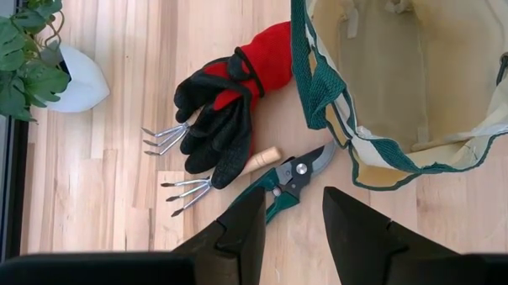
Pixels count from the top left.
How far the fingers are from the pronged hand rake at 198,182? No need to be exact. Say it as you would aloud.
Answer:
twenty-seven centimetres
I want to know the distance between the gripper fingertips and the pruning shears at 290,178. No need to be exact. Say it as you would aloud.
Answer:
twenty centimetres
